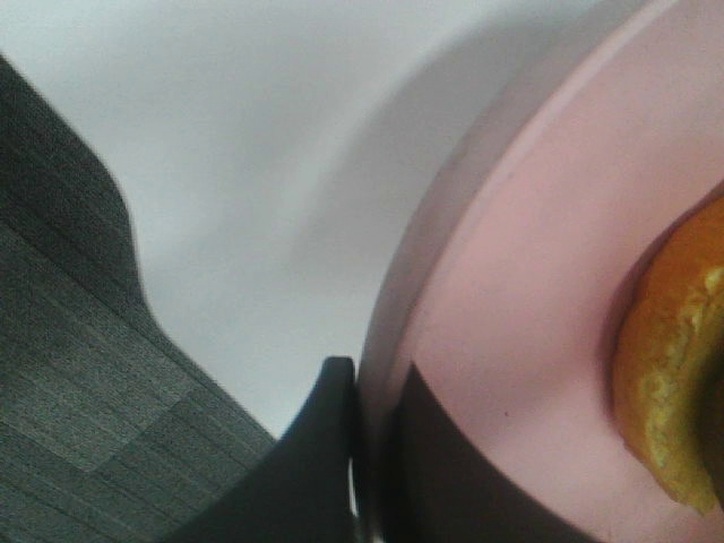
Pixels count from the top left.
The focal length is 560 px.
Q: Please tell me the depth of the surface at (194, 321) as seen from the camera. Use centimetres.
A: 19.6
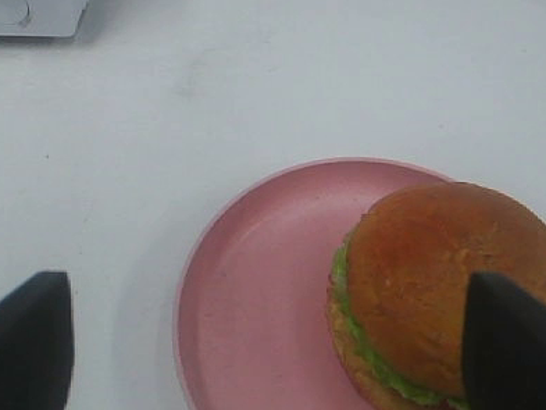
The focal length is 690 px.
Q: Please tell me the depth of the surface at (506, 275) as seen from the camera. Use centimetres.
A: 30.0
